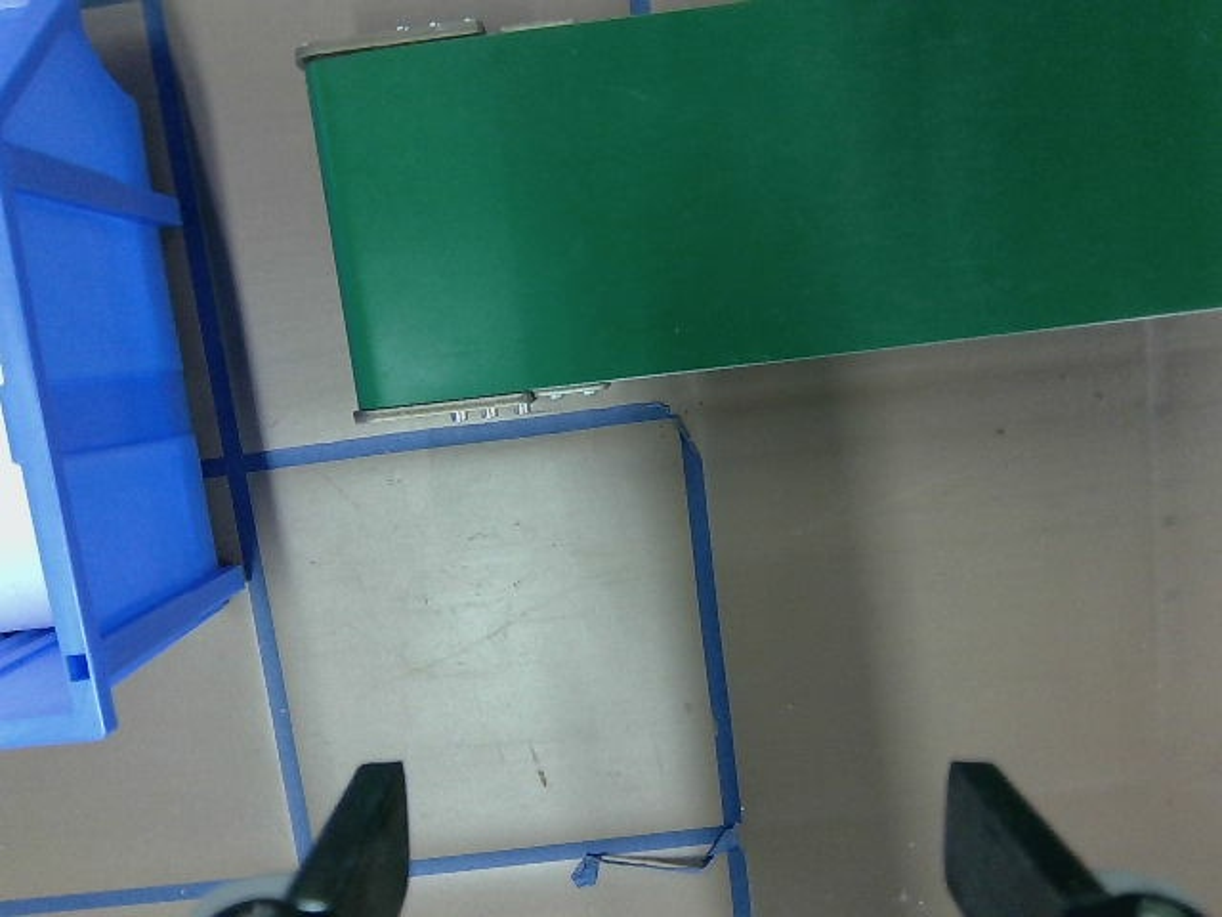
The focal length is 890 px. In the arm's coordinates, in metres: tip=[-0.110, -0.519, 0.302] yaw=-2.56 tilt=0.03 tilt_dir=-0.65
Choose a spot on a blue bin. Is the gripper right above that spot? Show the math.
Blue bin: pixel (111, 572)
Spot straight below the gripper: (649, 518)
Offset right in the picture ≈ -0.228 m
Offset up in the picture ≈ -0.002 m
Picture right, in the arm's axes = (cos(yaw), sin(yaw)) = (cos(-2.56), sin(-2.56)) = (-0.836, -0.549)
Picture up, in the arm's axes = (-sin(yaw), cos(yaw)) = (0.549, -0.836)
Move = offset right × picture right + offset up × picture up = -0.228 × (-0.836, -0.549) + (-0.002) × (0.549, -0.836) = (0.190, 0.127) m
Target = tip + move = (-0.110, -0.519) + (0.190, 0.127) = (0.080, -0.392) m
Distance to move = √(0.190² + 0.127²) = 0.229 m
Lined up (within 0.02 m)? 0.229 ≥ 0.02, so no
